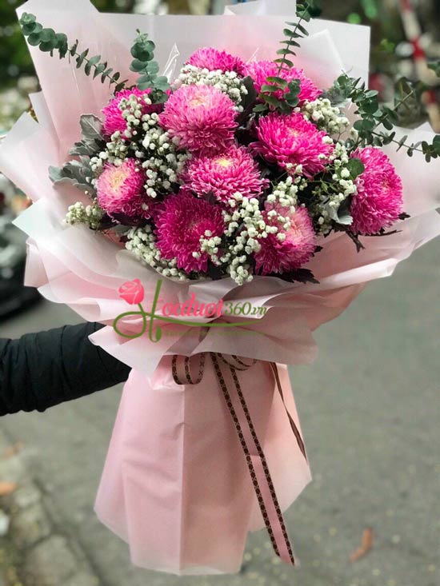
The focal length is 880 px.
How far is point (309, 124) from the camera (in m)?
1.066
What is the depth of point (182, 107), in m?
1.027
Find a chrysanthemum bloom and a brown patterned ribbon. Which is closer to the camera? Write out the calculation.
Chrysanthemum bloom: pixel (376, 193), depth ≈ 107.3 cm
Brown patterned ribbon: pixel (246, 434), depth ≈ 124.5 cm
Compare the depths: 107.3 < 124.5
Closer: chrysanthemum bloom
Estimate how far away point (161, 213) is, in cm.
106.4
